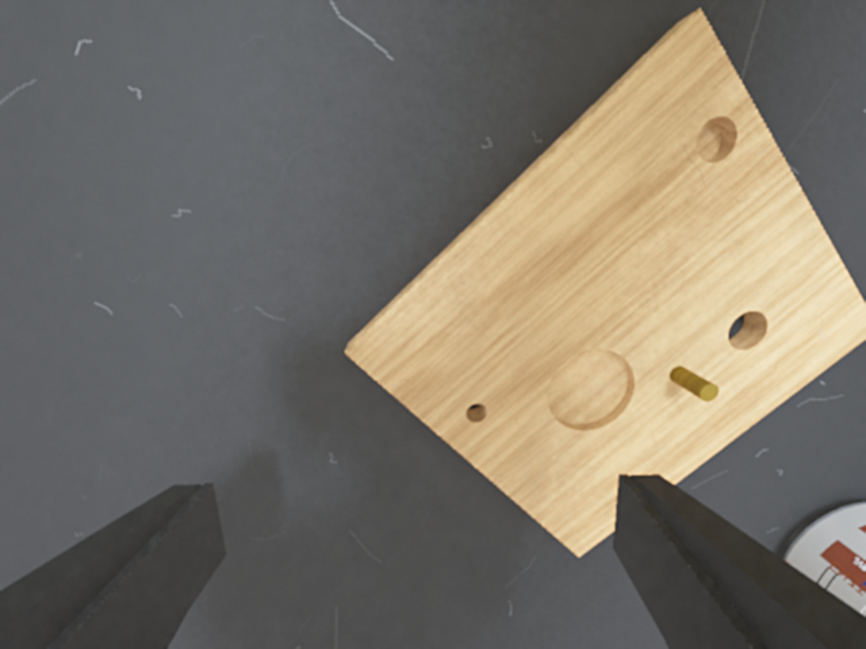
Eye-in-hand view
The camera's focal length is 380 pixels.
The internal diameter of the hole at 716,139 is 1 centimeter.
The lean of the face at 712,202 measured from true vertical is 90°.
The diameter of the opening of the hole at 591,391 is 3 centimeters.
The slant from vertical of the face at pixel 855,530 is 0°.
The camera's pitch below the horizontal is 72°.
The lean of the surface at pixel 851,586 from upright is 0°.
